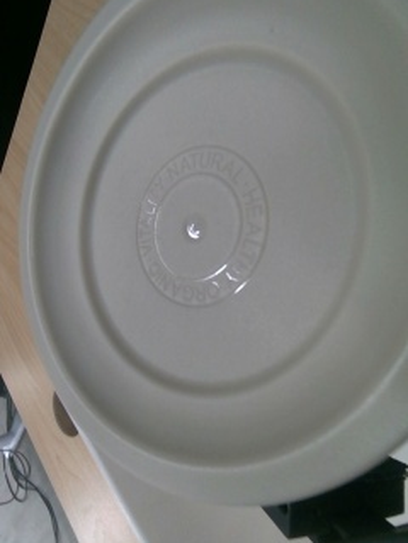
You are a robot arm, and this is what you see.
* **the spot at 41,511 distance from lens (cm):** 159.7
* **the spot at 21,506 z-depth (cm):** 171.4
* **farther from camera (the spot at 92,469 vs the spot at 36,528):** spot at 36,528
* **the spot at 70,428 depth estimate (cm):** 33.4
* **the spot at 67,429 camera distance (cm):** 33.8
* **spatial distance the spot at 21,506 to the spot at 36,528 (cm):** 14.4
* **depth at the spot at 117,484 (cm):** 14.6
